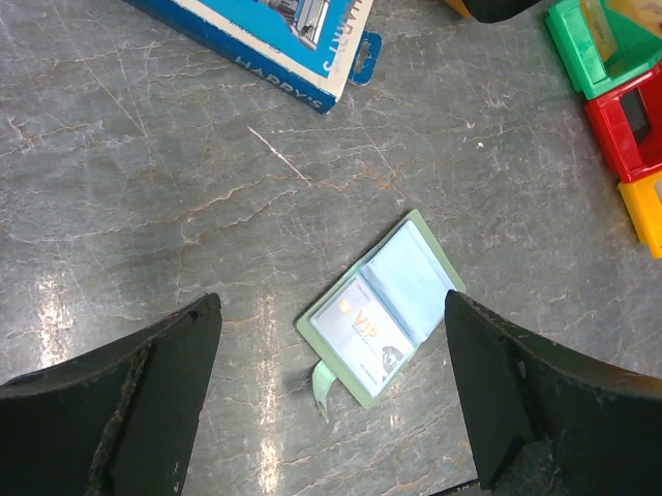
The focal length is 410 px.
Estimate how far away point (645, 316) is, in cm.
57.8
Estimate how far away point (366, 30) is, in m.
0.375
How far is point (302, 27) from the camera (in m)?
0.312
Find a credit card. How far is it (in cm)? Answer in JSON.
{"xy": [355, 322], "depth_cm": 34.5}
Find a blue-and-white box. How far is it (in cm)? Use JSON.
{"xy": [300, 43], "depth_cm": 31.0}
